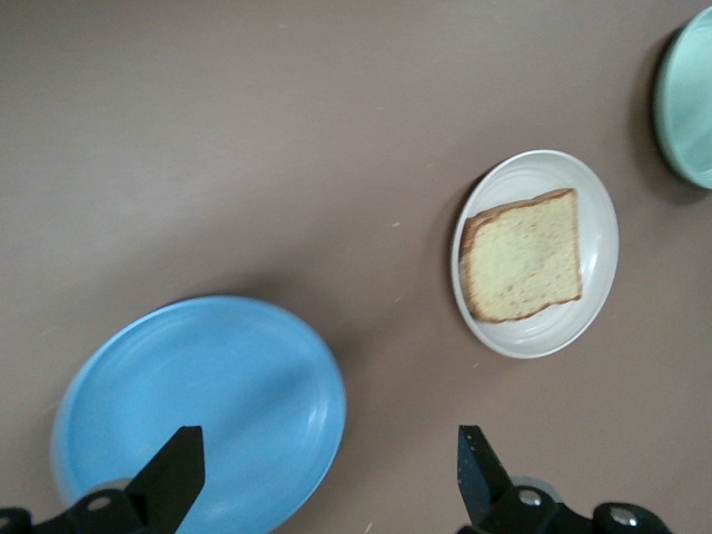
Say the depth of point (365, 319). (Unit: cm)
Approximately 38.4 cm.
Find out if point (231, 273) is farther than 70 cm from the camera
no
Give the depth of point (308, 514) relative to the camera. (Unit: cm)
It's roughly 38.6 cm from the lens.
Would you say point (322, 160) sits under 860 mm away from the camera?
yes
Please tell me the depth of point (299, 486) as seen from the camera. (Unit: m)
I'd estimate 0.362 m.
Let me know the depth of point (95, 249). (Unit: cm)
It's 30.5 cm away.
